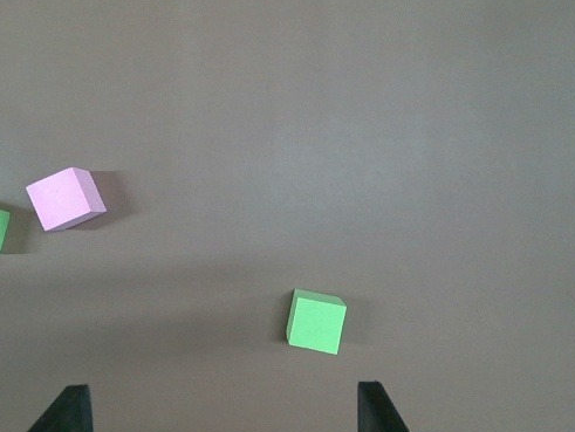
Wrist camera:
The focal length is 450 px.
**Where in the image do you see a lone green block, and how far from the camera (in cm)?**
(316, 321), 54.6 centimeters

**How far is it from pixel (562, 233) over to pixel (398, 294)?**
23.3 centimeters

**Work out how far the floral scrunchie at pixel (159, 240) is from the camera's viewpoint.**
floral scrunchie not visible

